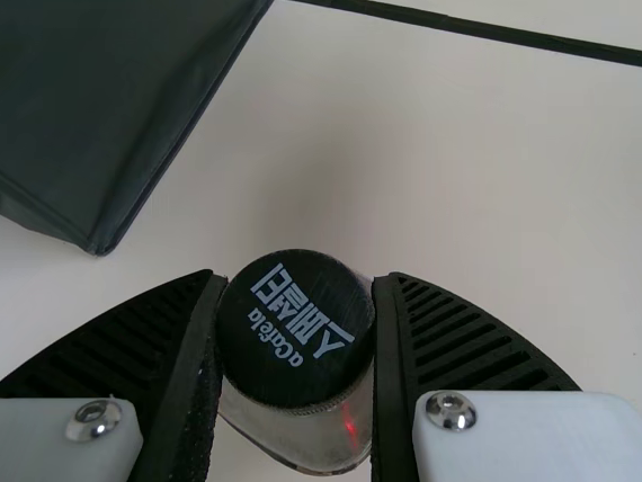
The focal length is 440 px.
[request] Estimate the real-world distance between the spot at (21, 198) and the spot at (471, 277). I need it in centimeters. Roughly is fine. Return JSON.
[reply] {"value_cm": 28}
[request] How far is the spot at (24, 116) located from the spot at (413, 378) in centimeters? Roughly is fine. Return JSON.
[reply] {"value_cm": 25}
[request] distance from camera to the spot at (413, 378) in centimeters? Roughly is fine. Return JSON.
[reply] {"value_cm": 8}
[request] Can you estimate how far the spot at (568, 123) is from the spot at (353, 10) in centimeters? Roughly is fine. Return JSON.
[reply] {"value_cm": 21}
